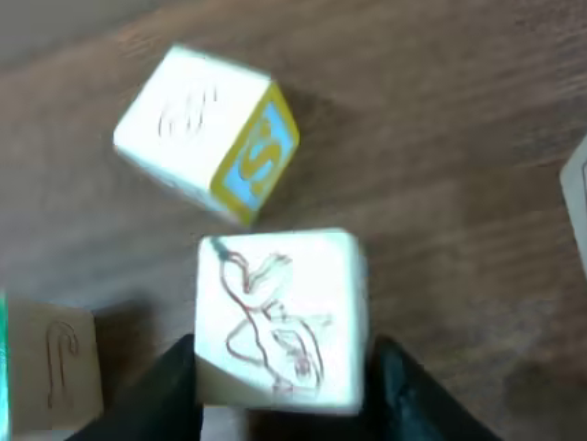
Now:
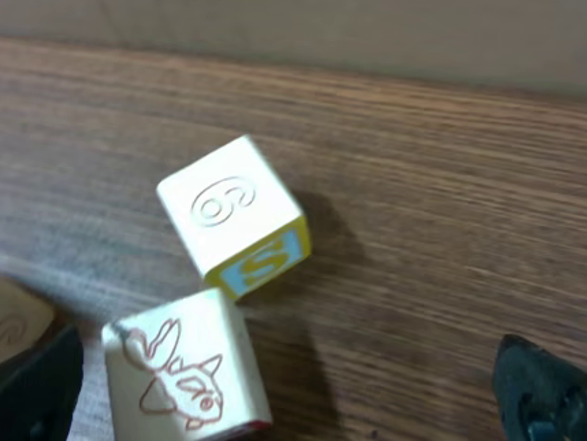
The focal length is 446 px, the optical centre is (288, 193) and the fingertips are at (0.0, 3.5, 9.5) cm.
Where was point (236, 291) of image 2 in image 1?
[248, 205]
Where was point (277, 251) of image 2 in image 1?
[266, 139]
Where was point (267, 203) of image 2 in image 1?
[231, 86]
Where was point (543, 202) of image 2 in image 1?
out of view
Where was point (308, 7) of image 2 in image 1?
out of view
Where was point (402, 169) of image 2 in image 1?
[340, 22]
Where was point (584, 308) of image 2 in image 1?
[575, 43]
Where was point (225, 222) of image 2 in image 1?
[201, 127]
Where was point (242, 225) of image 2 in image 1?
[220, 120]
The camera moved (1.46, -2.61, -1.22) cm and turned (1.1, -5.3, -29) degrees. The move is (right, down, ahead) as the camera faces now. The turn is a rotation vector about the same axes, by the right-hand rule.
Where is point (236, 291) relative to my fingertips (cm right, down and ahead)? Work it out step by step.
Same point in image 1: (248, 205)
Lens distortion: small
With the camera's turn undone = (248, 205) rotated by (-1.1, 5.3, 29) degrees = (285, 203)
Disparity in y = 203 - 291 = -88 px
Pixels from centre = 203 - 193 = 10 px
Depth = (focal length * move down - pixels from centre * move ahead) / disparity = (446 * (-2.61) - 10 * (-1.22)) / (-88) = (-1164.06 - (-12.2)) / (-88) = -1151.86 / (-88) = 13.1 cm
Right of the camera = (x - centre x) * depth / focal length = (236 - 288) * 13.1 / 446 = -1.5 cm
Down from the camera = (y - centre y) * depth / focal length = (291 - 193) * 13.1 / 446 = 2.9 cm
Offset = (right, down, depth) - fingertips = (-1.5, 2.9, 13.1) - (0.0, 3.5, 9.5) = (-1.5, -0.6, 3.6) cm
Between the fingers? no
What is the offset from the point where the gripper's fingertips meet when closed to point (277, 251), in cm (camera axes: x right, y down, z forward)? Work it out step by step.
Same point in image 1: (266, 139)
Lens distortion: small
With the camera's turn undone = (266, 139) rotated by (-1.1, 5.3, 29) degrees = (332, 154)
Disparity in y = 154 - 251 = -97 px
Pixels from centre = 154 - 193 = -39 px
Depth = (focal length * move down - pixels from centre * move ahead) / disparity = (446 * (-2.61) - (-39) * (-1.22)) / (-97) = (-1164.06 - 47.58) / (-97) = -1211.64 / (-97) = 12.5 cm
Right of the camera = (x - centre x) * depth / focal length = (277 - 288) * 12.5 / 446 = -0.3 cm
Down from the camera = (y - centre y) * depth / focal length = (251 - 193) * 12.5 / 446 = 1.6 cm
Offset = (right, down, depth) - fingertips = (-0.3, 1.6, 12.5) - (0.0, 3.5, 9.5) = (-0.3, -1.9, 3.0) cm
Between the fingers? no
